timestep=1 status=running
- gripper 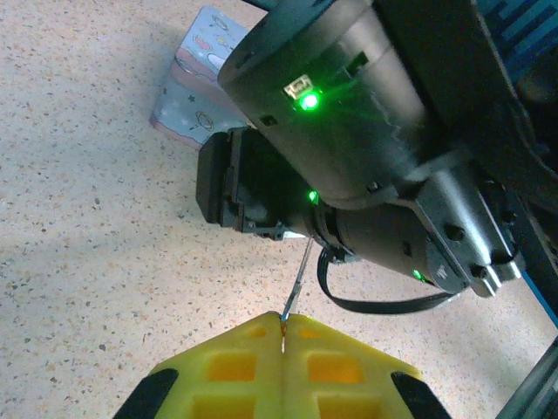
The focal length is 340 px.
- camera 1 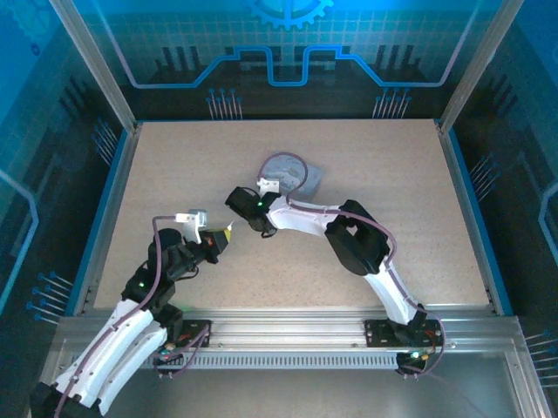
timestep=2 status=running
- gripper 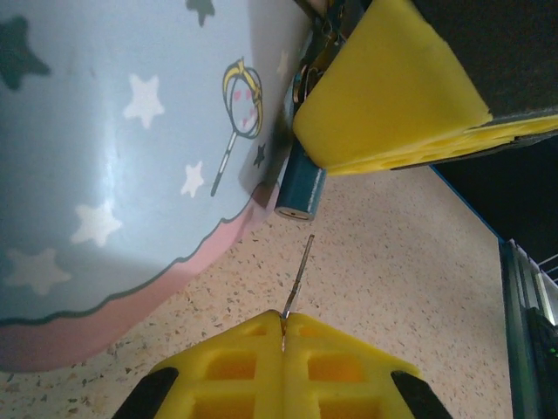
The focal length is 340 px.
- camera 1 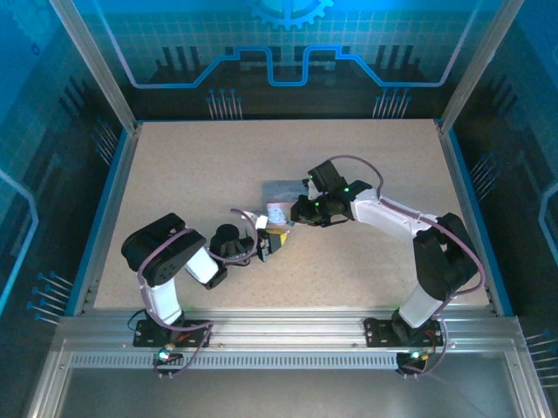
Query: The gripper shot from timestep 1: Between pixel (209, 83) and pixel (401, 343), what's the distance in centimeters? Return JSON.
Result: {"estimate_cm": 31.7}
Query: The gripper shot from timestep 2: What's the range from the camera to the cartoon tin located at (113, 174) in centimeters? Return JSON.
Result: {"estimate_cm": 4.4}
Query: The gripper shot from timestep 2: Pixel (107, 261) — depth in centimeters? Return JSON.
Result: {"estimate_cm": 4.7}
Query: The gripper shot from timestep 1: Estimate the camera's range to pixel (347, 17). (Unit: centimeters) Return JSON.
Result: {"estimate_cm": 7.8}
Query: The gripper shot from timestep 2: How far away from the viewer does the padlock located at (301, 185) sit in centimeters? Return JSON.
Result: {"estimate_cm": 8.3}
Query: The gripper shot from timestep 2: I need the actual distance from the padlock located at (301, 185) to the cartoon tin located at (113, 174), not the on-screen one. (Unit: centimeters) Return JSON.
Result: {"estimate_cm": 4.7}
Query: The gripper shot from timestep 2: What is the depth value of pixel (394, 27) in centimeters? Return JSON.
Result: {"estimate_cm": 6.9}
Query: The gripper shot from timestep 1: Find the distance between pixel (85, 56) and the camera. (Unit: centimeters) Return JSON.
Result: {"estimate_cm": 32.1}
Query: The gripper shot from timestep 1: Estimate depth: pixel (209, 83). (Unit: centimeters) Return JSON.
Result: {"estimate_cm": 28.0}
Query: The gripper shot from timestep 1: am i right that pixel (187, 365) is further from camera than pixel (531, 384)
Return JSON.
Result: {"estimate": false}
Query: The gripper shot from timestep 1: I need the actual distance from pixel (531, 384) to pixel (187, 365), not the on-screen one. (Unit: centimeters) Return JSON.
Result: {"estimate_cm": 57.4}
